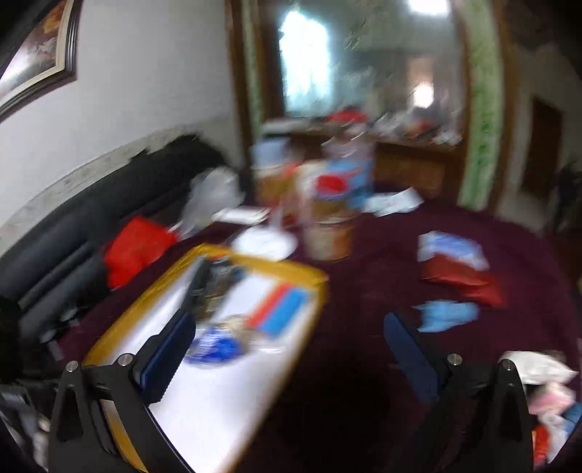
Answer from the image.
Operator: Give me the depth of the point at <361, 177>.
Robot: 43.3 cm
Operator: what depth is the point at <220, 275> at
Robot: 31.3 cm
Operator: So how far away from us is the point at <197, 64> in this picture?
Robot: 110.0 cm
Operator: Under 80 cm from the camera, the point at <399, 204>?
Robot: Yes
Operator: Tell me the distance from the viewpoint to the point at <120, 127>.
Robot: 91.2 cm
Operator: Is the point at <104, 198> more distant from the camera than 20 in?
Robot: Yes
